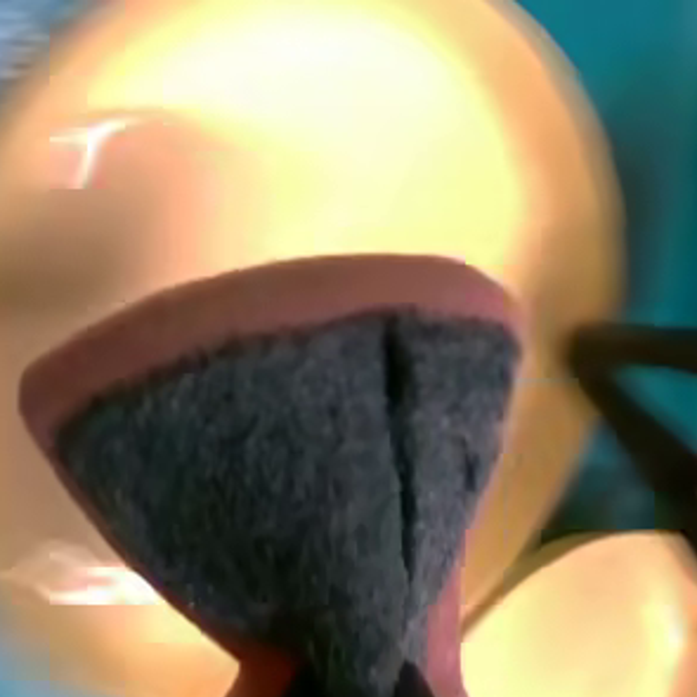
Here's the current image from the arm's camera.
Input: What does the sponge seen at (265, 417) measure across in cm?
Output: Approximately 4.9 cm.
